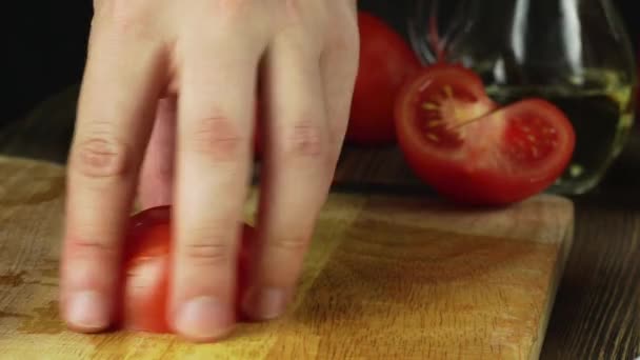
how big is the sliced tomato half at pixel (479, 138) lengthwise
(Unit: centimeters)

6.8

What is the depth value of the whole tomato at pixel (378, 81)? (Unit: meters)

0.770

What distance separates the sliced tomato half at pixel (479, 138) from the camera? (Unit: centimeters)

68.2

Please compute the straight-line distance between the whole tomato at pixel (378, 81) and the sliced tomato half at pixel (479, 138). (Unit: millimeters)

99

